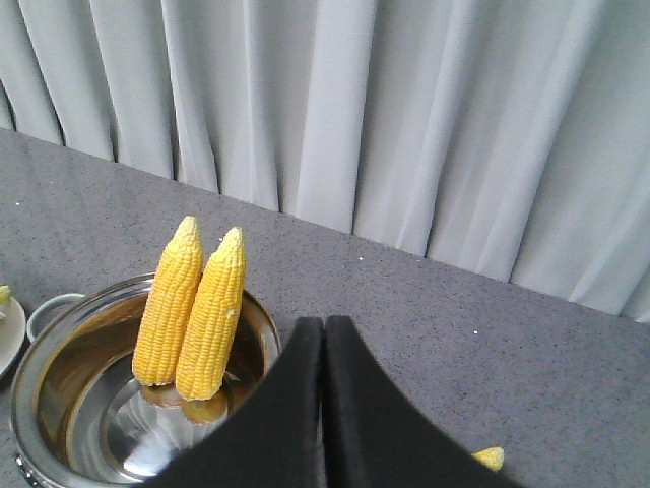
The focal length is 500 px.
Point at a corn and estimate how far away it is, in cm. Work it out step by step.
Pixel: (170, 300)
Edge pixels: (148, 385), (192, 216)
Span in the image = sqrt((192 - 148)**2 + (385 - 216)**2) = 175 px
Real span ~ 17.6 cm
Distance from the camera = focal length * real span / span in the image = 500 * 17.6 / 175 = 50.3 cm
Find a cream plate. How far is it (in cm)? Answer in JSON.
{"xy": [12, 327], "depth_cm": 62.2}
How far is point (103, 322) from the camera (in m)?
0.517
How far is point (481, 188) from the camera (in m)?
0.702
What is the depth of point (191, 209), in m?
0.850
